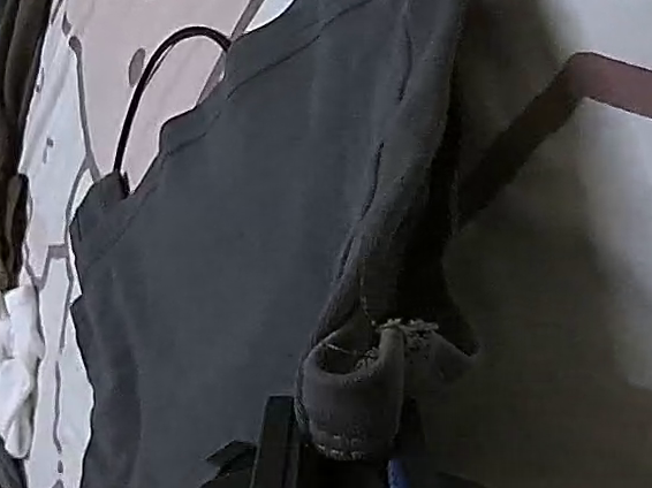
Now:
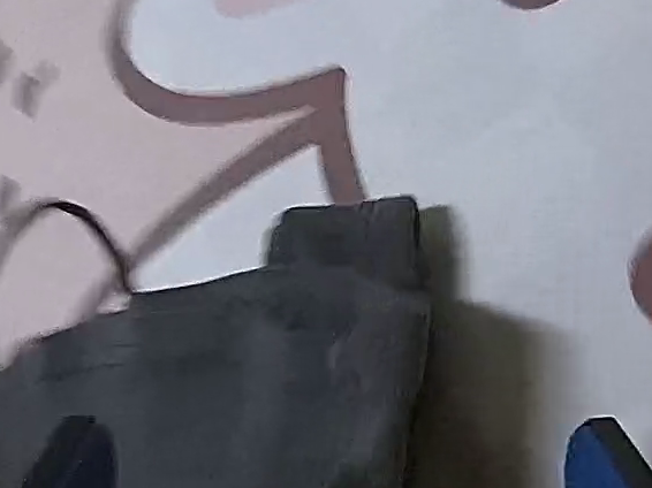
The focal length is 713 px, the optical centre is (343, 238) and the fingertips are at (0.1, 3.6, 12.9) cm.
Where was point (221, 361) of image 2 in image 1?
[298, 49]
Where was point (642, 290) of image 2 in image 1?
out of view
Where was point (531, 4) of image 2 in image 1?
out of view
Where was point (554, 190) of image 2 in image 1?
out of view
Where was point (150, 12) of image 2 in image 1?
out of view
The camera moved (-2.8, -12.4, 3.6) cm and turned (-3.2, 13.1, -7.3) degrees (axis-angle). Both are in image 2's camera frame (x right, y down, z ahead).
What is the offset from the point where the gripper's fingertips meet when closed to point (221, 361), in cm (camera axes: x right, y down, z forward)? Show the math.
Same point in image 1: (298, 49)
Lens distortion: small
With the camera's turn undone = (298, 49) rotated by (3.2, -13.1, 7.3) degrees = (156, -18)
Parallax in y = -18 - 361 = -379 px
Pixels from centre = -18 - 238 = -256 px
Depth = (focal length * move down - pixels from centre * move ahead) / parallax = (713 * (-12.4) - (-256) * 3.6) / (-379) = (-8841.2 - (-921.6)) / (-379) = -7919.6 / (-379) = 20.9 cm
Right of the camera = (x - centre x) * depth / focal length = (221 - 343) * 20.9 / 713 = -3.6 cm
Down from the camera = (y - centre y) * depth / focal length = (361 - 238) * 20.9 / 713 = 3.6 cm
Offset = (right, down, depth) - fingertips = (-3.6, 3.6, 20.9) - (0.1, 3.6, 12.9) = (-3.7, 0.0, 8.0) cm
Between the fingers? no
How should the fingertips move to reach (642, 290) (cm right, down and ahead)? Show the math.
Same point in image 1: out of view, so can't triangulate
Depth by eye ~ 14.0 cm
Right of the camera ~ 6.3 cm
Down from the camera ~ 1.1 cm
Offset = (right, down, depth) - fingertips = (6.3, 1.1, 14.0) - (0.1, 3.6, 12.9) = (6.2, -2.5, 1.1) cm
Between the fingers? no
